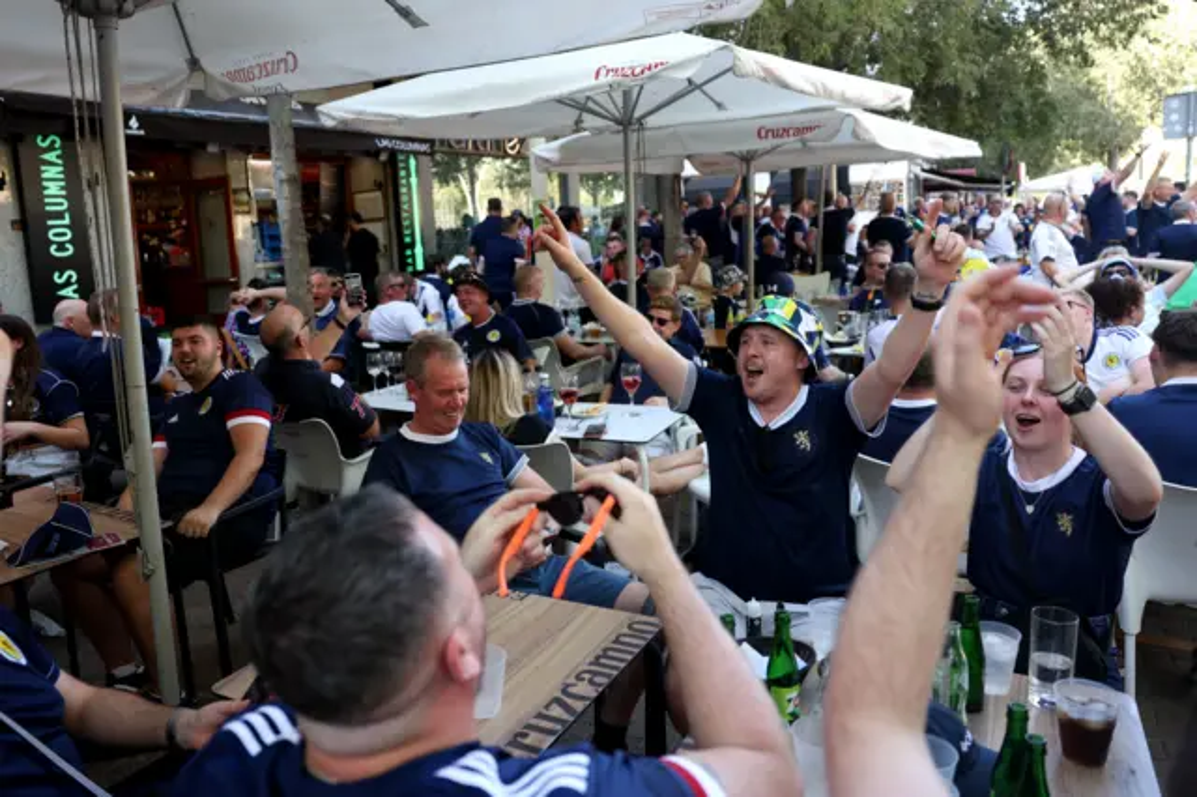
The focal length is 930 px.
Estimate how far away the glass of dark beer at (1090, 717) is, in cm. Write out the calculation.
Edge pixels: (1086, 679), (1086, 767)
Physical span ≈ 17.5 cm
Span in pixels = 767 − 679 = 88 px
Depth = focal length × physical span / span in pixels = 930 × 17.5 / 88 = 184.9 cm
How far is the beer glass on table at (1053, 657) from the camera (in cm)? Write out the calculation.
Edge pixels: (1054, 605), (1048, 708)
Physical span ≈ 23.9 cm
Span in pixels = √((1054 − 1048)² + (708 − 605)²) = 103 px
Depth = focal length × physical span / span in pixels = 930 × 23.9 / 103 = 215.8 cm
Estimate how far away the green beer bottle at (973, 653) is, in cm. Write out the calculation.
Edge pixels: (968, 594), (977, 712)
Physical span ≈ 27.3 cm
Span in pixels = √((977 − 968)² + (712 − 594)²) = 118 px
Depth = focal length × physical span / span in pixels = 930 × 27.3 / 118 = 215.2 cm
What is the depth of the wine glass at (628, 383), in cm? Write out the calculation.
Edge pixels: (626, 356), (626, 404)
Physical span ≈ 29.5 cm
Span in pixels = 404 − 356 = 48 px
Depth = focal length × physical span / span in pixels = 930 × 29.5 / 48 = 571.6 cm
